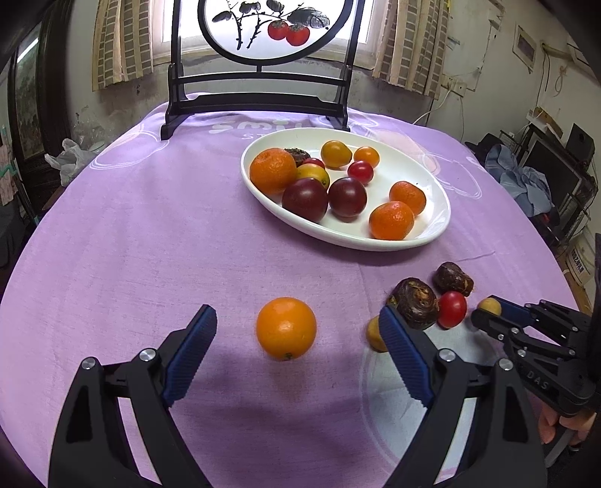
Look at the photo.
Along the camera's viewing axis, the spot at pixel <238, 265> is 18 centimeters out.
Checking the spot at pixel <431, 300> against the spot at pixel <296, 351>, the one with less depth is the spot at pixel <296, 351>.
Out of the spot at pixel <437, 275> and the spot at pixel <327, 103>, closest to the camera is the spot at pixel <437, 275>.
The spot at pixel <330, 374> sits 13 centimeters from the camera.
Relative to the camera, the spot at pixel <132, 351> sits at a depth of 12 centimeters.
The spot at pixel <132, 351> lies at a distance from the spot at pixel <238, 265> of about 11 centimeters.
